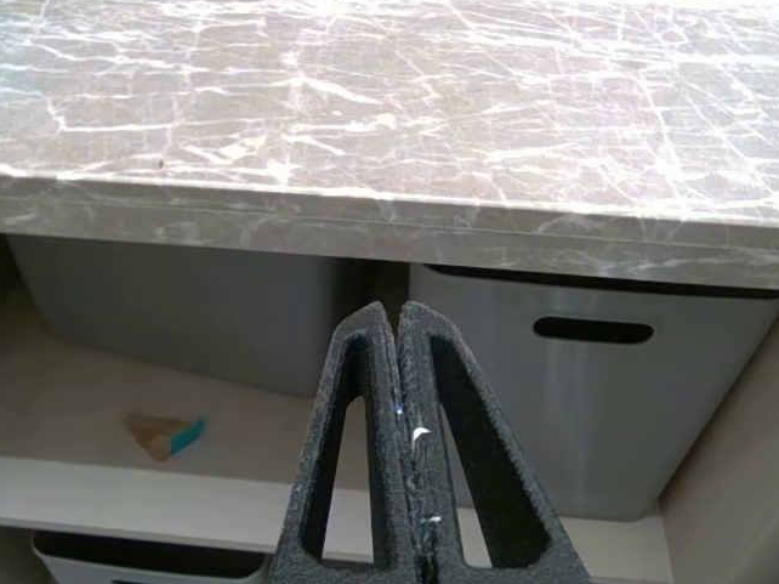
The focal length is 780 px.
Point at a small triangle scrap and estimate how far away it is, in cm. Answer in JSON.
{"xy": [168, 435], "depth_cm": 78.7}
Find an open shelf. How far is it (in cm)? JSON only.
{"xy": [61, 482], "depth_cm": 75.2}
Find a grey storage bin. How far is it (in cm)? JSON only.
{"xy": [593, 401], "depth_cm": 58.3}
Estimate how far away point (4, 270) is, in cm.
90.5
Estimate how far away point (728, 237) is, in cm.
34.9
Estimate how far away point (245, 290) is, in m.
0.709
